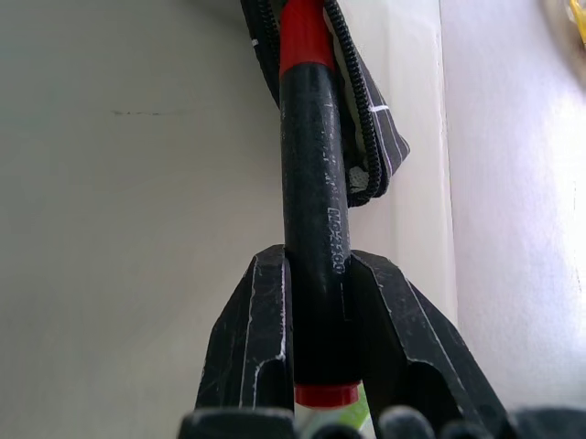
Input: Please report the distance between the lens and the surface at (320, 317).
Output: 82 millimeters.
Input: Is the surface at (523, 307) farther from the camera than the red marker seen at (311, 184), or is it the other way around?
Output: The surface at (523, 307).
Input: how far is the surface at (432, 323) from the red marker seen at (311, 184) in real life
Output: 48 millimeters.
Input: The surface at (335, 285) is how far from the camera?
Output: 86 millimeters.
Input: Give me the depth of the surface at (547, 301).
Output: 300 millimeters.
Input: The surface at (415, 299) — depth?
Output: 69 millimeters.
